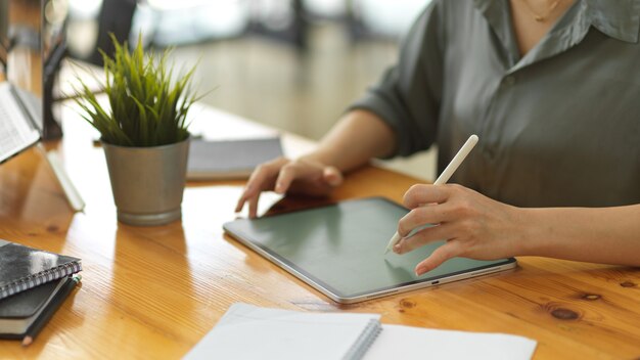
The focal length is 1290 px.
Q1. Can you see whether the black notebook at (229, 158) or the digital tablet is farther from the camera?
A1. Probably the black notebook.

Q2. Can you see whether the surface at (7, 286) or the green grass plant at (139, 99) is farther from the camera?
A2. Probably the green grass plant at (139, 99).

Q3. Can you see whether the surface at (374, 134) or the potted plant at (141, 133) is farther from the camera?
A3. Probably the surface at (374, 134).

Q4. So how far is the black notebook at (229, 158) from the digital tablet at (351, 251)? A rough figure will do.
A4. approx 0.4m

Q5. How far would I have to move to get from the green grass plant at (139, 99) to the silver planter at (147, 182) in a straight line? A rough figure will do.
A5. Roughly 0.1m.

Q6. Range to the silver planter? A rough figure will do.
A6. The depth is 1.6m.

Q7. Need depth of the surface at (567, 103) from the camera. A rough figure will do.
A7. 1.7m or so.

